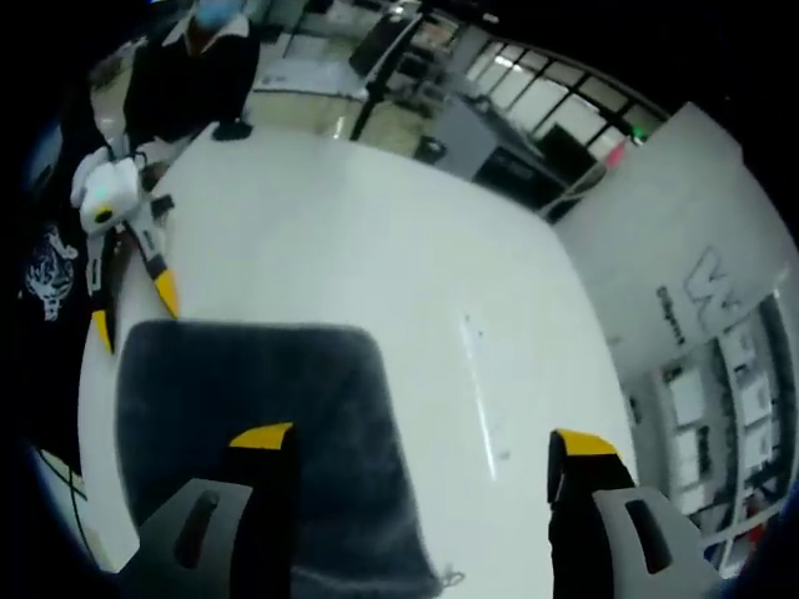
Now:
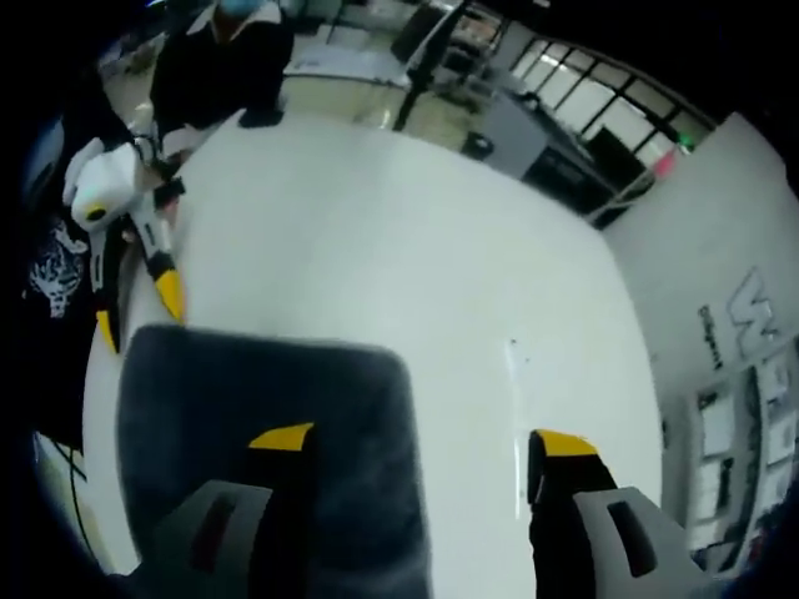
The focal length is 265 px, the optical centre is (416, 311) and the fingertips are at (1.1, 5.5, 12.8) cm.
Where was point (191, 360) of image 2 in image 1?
[184, 351]
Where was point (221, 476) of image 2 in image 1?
[205, 473]
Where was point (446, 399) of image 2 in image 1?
[413, 371]
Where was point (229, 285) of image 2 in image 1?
[215, 283]
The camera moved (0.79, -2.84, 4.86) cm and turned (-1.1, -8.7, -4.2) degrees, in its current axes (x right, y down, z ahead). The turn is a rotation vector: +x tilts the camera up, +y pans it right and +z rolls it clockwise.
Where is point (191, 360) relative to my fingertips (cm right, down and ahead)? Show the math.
In image 1: (184, 351)
Lens distortion: large, but it mostly cancels out here
With the camera's turn undone = (184, 351) rotated by (1.1, 8.7, 4.2) degrees = (246, 328)
Parallax in x = 246 - 191 = 55 px
Pixels from centre = 246 - 416 = -170 px
Depth = (focal length · move right - pixels from centre · move ahead) / parallax = (265 · 0.79 - (-170) · 4.86) / 55 = (209.35 - (-826.2)) / 55 = 1035.55 / 55 = 18.8 cm
Right of the camera ≈ -22.2 cm
Down from the camera ≈ 4.9 cm
From the fingertips = (right, down, depth) - fingertips = (-22.2, 4.9, 18.8) - (1.1, 5.5, 12.8) = (-23.3, -0.6, 6.0) cm
Between the fingers? no
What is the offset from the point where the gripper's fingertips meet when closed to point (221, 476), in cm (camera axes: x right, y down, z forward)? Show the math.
In image 1: (205, 473)
Lens distortion: too large to triangulate
Depth ≈ 15.7 cm
Right of the camera ≈ -17.9 cm
Down from the camera ≈ 15.2 cm
From the fingertips = (right, down, depth) - fingertips = (-17.9, 15.2, 15.7) - (1.1, 5.5, 12.8) = (-19.0, 9.7, 2.9) cm
Between the fingers? no
